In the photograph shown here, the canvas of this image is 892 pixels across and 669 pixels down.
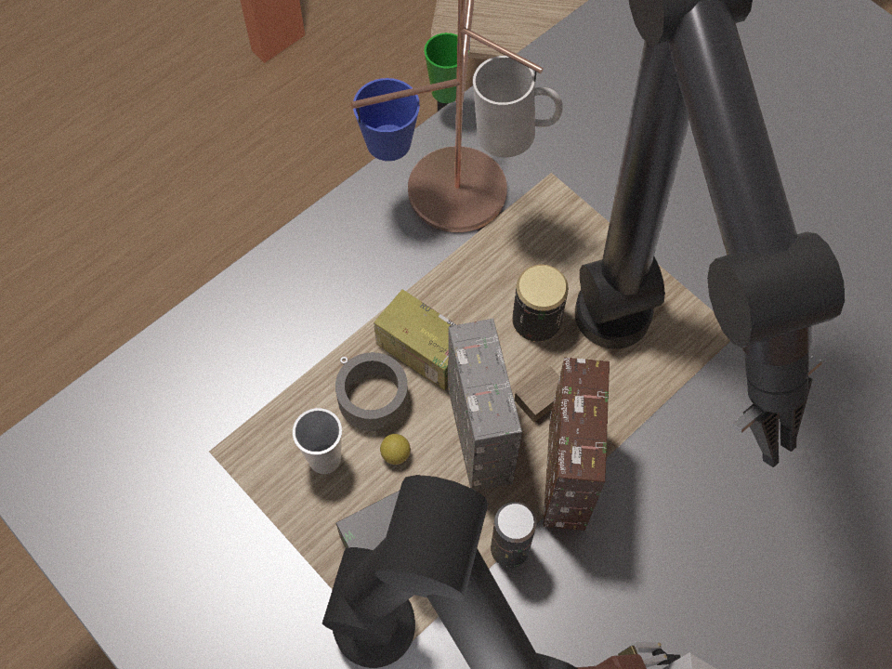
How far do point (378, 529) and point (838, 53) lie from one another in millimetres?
1146

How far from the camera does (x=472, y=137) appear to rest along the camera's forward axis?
1822 millimetres

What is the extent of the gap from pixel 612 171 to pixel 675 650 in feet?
2.480

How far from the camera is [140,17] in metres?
2.901

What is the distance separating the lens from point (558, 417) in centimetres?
141.4

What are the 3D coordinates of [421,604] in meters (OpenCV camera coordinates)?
(-0.033, 0.361, 1.488)

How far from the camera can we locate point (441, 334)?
1.582 m

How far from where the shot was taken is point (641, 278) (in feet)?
4.999

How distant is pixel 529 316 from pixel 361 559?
467mm

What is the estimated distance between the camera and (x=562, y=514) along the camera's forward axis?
147.6cm

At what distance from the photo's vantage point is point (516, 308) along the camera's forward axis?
1.611 metres

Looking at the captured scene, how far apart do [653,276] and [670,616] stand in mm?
463

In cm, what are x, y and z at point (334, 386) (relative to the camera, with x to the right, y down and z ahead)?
(-16.4, 7.5, 162.6)

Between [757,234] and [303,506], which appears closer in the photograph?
[757,234]

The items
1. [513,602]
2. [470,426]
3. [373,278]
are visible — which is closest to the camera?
[470,426]

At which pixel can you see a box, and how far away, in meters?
(577,443), 1.365 meters

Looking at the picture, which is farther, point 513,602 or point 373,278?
point 373,278

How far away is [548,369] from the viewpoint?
63.26 inches
